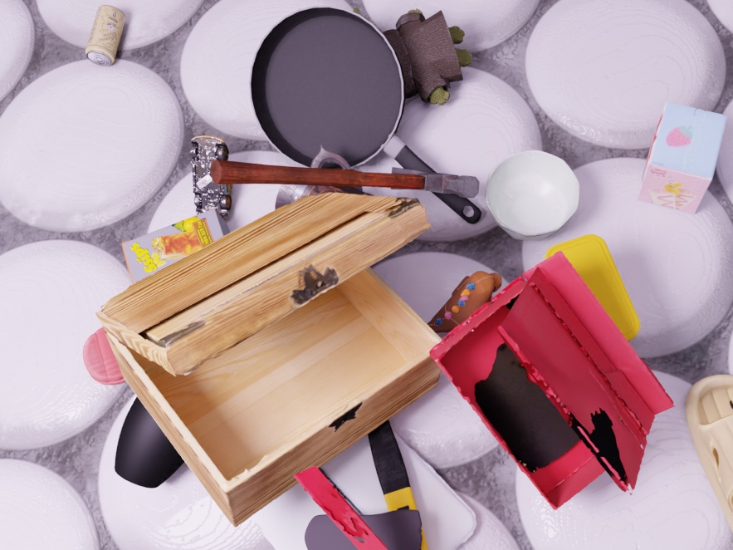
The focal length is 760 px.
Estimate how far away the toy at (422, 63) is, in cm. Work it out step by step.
Edge pixels: (438, 11), (438, 105)
Physical span ≈ 12.6 cm
Span in pixels = 105 − 11 = 94 px
Distance from the camera = focal length × physical span / span in pixels = 760 × 12.6 / 94 = 101.9 cm
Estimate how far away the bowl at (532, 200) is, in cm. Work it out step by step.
Edge pixels: (485, 195), (579, 195)
Physical span ≈ 11.9 cm
Span in pixels = 579 − 485 = 94 px
Distance from the camera = focal length × physical span / span in pixels = 760 × 11.9 / 94 = 96.2 cm
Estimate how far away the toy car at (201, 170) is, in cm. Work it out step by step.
Edge pixels: (215, 136), (221, 217)
Physical span ≈ 10.6 cm
Span in pixels = √((221 − 215)² + (217 − 136)²) = 81 px
Distance from the camera = focal length × physical span / span in pixels = 760 × 10.6 / 81 = 99.5 cm
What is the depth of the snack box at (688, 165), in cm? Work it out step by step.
Edge pixels: (695, 108), (670, 208)
Physical span ≈ 12.9 cm
Span in pixels = √((695 − 670)² + (208 − 108)²) = 103 px
Distance from the camera = focal length × physical span / span in pixels = 760 × 12.9 / 103 = 95.2 cm
